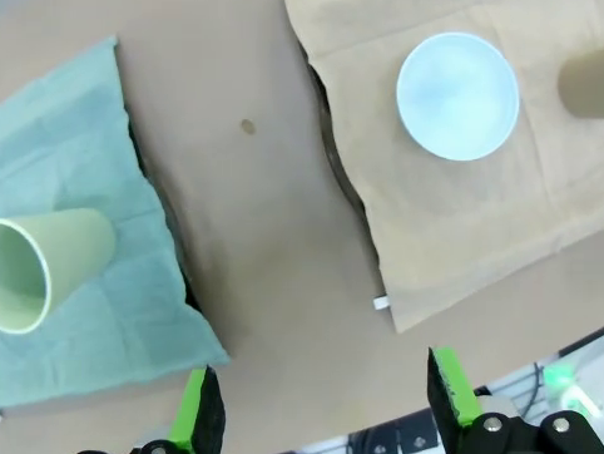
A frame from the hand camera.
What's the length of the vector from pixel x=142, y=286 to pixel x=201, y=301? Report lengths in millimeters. Close to 63 mm.
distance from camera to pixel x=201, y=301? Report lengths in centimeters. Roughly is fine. 46 cm from the camera.
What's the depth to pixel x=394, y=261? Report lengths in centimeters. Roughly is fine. 43 cm, roughly.
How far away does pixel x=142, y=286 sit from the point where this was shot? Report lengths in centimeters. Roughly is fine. Roughly 45 cm.
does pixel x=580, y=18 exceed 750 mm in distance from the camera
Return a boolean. false
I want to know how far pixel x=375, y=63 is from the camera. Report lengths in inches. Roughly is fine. Looks like 16 in.
